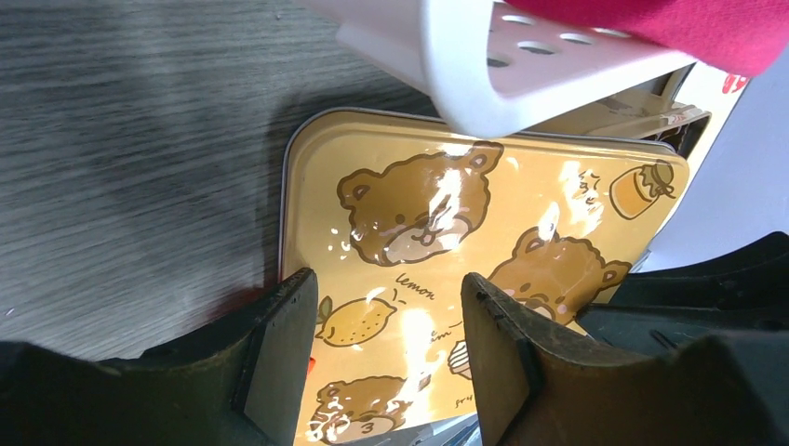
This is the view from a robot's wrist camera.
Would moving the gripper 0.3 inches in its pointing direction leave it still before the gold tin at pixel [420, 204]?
Yes
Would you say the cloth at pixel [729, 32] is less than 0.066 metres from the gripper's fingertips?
No
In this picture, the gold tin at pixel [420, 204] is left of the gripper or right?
Right
